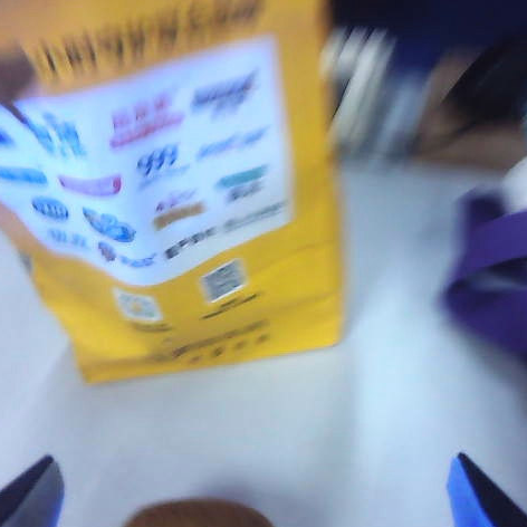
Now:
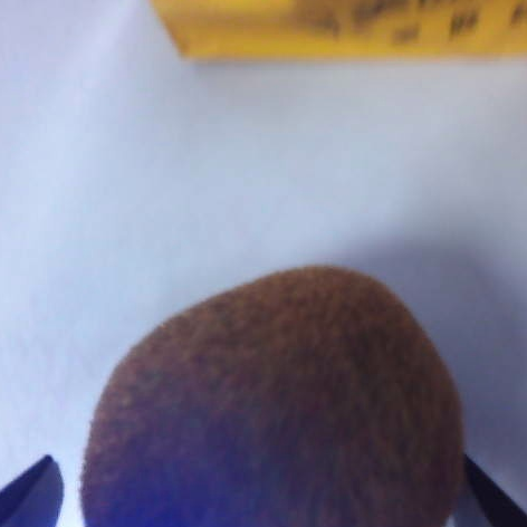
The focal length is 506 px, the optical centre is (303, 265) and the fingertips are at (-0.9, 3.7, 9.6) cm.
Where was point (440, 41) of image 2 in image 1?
[211, 360]
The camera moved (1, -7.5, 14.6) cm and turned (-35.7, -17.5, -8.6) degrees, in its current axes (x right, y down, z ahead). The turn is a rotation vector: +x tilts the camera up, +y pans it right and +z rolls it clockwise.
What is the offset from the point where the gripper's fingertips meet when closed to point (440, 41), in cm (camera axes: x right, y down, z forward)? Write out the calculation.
Same point in image 1: (211, 360)
Lens distortion: too large to triangulate
Depth by eye ≈ 12.7 cm
Right of the camera = (x − centre x) × depth ÷ focal length = (440 − 303) × 12.7 ÷ 506 = 3.4 cm
Down from the camera = (y − centre y) × depth ÷ focal length = (41 − 265) × 12.7 ÷ 506 = -5.6 cm
From the fingertips = (right, down, depth) − fingertips = (3.4, -5.6, 12.7) − (-0.9, 3.7, 9.6) = (4.3, -9.3, 3.1) cm
If I closed now, would that point be between the fingertips? no
